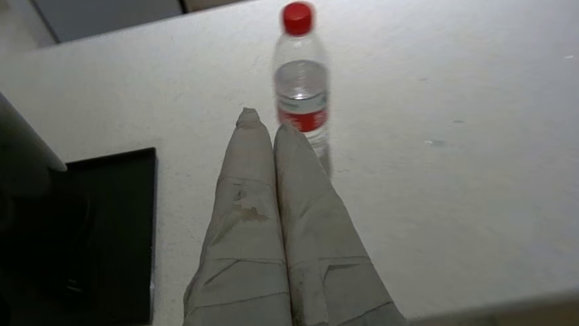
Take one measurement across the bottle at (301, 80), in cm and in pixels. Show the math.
Physical size ≈ 5.6 cm
Opposite edges: (273, 80), (327, 80)
Size in pixels = 327 − 273 = 54 px
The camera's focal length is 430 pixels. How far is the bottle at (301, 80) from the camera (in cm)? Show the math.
Distance = focal length × physical size ÷ size in pixels = 430 × 5.6 ÷ 54 = 44.6 cm
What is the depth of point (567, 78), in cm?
54.5
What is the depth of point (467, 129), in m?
0.525
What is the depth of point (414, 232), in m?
0.463
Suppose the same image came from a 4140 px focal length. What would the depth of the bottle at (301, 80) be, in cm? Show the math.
Distance = focal length × physical size ÷ size in pixels = 4140 × 5.6 ÷ 54 = 429.3 cm
